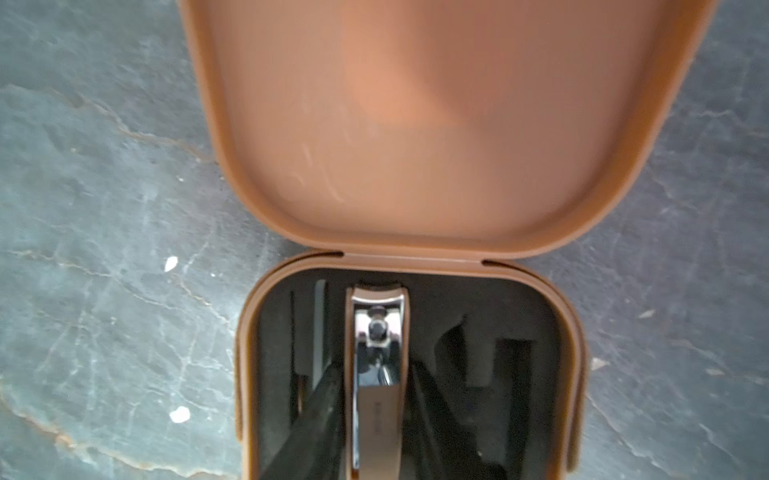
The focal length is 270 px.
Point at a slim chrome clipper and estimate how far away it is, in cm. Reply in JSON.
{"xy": [377, 309], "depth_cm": 8.3}
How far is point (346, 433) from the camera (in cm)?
8.5
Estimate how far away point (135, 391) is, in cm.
11.2
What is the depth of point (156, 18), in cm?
9.6
